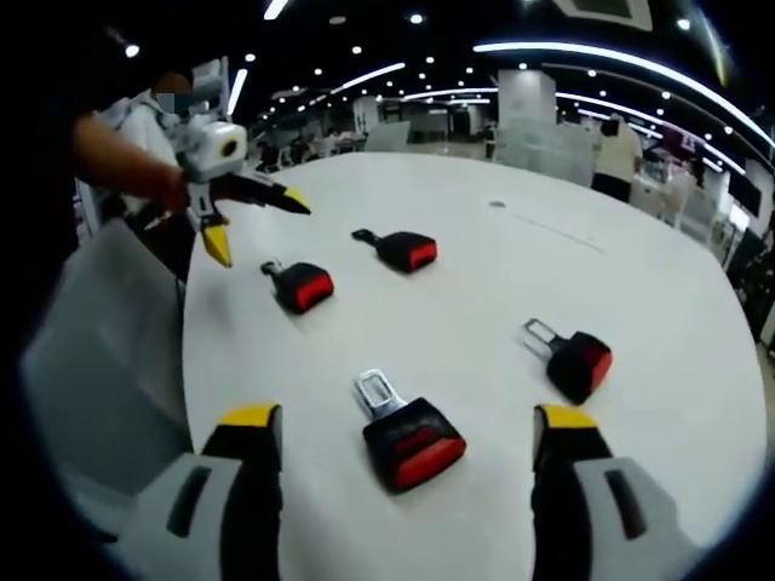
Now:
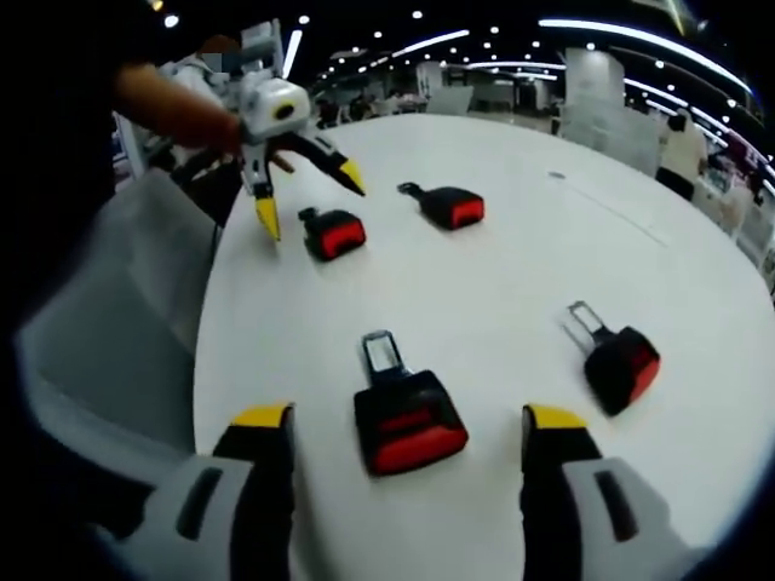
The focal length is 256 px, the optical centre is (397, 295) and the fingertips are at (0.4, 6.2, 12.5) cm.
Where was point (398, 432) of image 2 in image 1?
[408, 451]
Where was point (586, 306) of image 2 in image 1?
[539, 322]
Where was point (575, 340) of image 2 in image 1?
[534, 352]
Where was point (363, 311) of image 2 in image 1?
[346, 356]
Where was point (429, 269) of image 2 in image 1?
[396, 310]
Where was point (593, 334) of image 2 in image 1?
[549, 344]
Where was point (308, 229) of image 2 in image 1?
[276, 284]
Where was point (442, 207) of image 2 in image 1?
[399, 252]
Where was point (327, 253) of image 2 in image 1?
[300, 306]
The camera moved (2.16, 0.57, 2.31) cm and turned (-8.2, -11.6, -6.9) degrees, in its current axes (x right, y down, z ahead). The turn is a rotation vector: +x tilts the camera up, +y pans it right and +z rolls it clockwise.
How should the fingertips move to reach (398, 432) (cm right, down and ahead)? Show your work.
Match in image 1: (408, 451)
Lens distortion: large, but it mostly cancels out here
Corrected for the turn = (408, 451) rotated by (8.2, 11.6, 6.9) degrees = (442, 410)
Parallax in x = 442 − 398 = 44 px
Pixels from centre = 442 − 397 = 45 px
Depth = (focal length × move right − pixels from centre × move ahead) / parallax = (256 × 2.16 − 45 × 2.31) / 44 = (552.96 − 103.95) / 44 = 449.01 / 44 = 10.2 cm
Right of the camera ≈ 0.0 cm
Down from the camera ≈ 6.1 cm
Offset = (right, down, depth) − fingertips = (0.0, 6.1, 10.2) − (0.4, 6.2, 12.5) = (-0.4, -0.1, -2.3) cm
Would the fingertips close on that exact spot? yes
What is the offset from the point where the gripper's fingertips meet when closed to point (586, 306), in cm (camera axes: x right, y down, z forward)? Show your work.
Match in image 1: (539, 322)
Lens distortion: too large to triangulate
Depth ≈ 16.8 cm
Right of the camera ≈ 15.6 cm
Down from the camera ≈ 0.9 cm
Offset = (right, down, depth) − fingertips = (15.6, 0.9, 16.8) − (0.4, 6.2, 12.5) = (15.2, -5.3, 4.3) cm
Would the fingertips close on that exact spot? no
